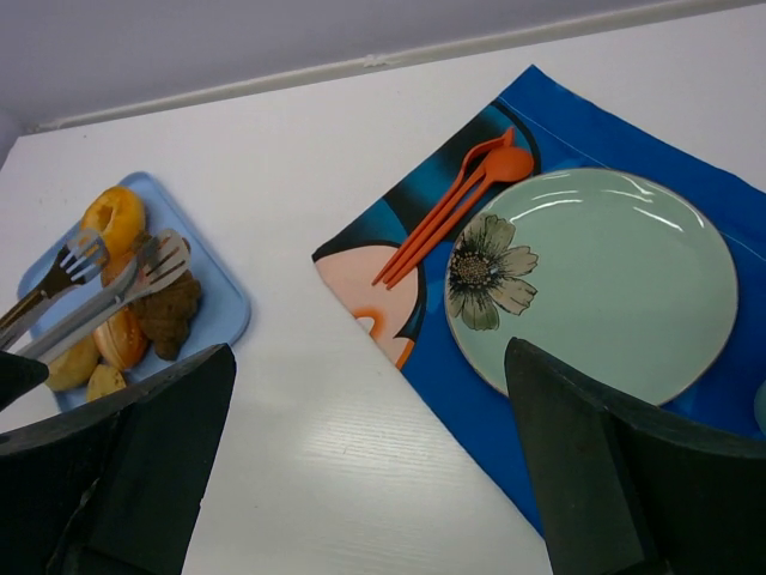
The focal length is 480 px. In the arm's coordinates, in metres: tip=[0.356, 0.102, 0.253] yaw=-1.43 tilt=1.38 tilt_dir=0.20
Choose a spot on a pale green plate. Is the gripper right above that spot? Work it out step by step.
Pale green plate: pixel (591, 264)
Where the gripper would land: (482, 460)
Offset right in the image ~ 0.100 m
Offset up in the image ~ 0.133 m
Image right, in the arm's axes = (cos(yaw), sin(yaw)) = (cos(-1.43), sin(-1.43)) = (0.140, -0.990)
Image up, in the arm's axes = (-sin(yaw), cos(yaw)) = (0.990, 0.140)
Move = offset right * image right + offset up * image up = 0.100 * (0.140, -0.990) + 0.133 * (0.990, 0.140) = (0.146, -0.080) m
New position = tip + move = (0.356, 0.102) + (0.146, -0.080) = (0.502, 0.022) m
Length of the move = sqrt(0.146**2 + (-0.080)**2) = 0.166 m
Lined up (within 0.02 m)? 0.166 >= 0.02, so no
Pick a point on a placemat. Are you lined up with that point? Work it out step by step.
Placemat: pixel (567, 132)
Where the gripper would land: (482, 460)
Offset right in the image ~ 0.108 m
Offset up in the image ~ 0.269 m
Image right, in the arm's axes = (cos(yaw), sin(yaw)) = (cos(-1.43), sin(-1.43)) = (0.140, -0.990)
Image up, in the arm's axes = (-sin(yaw), cos(yaw)) = (0.990, 0.140)
Move = offset right * image right + offset up * image up = 0.108 * (0.140, -0.990) + 0.269 * (0.990, 0.140) = (0.281, -0.069) m
New position = tip + move = (0.356, 0.102) + (0.281, -0.069) = (0.637, 0.033) m
Length of the move = sqrt(0.281**2 + (-0.069)**2) = 0.289 m
Lined up (within 0.02 m)? 0.289 >= 0.02, so no
